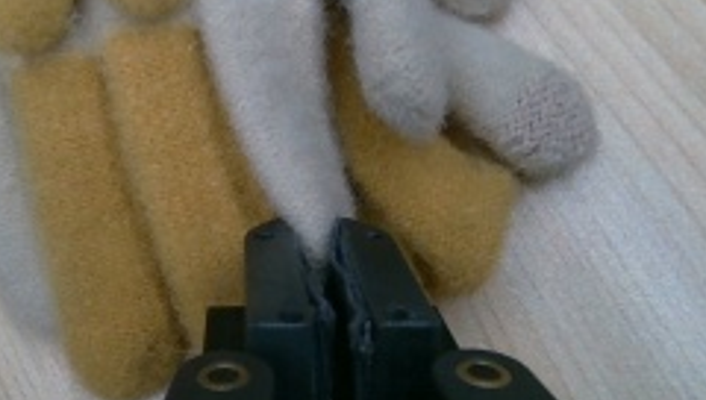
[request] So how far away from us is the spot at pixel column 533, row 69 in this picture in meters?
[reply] 0.131
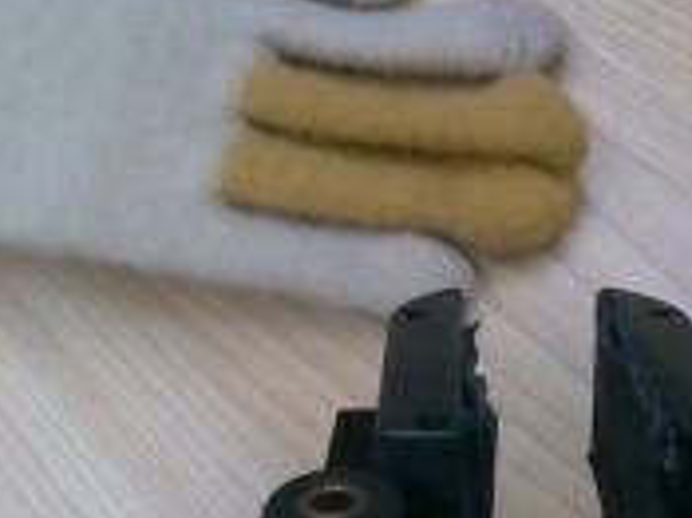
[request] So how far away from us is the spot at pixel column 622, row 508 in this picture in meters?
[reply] 0.084
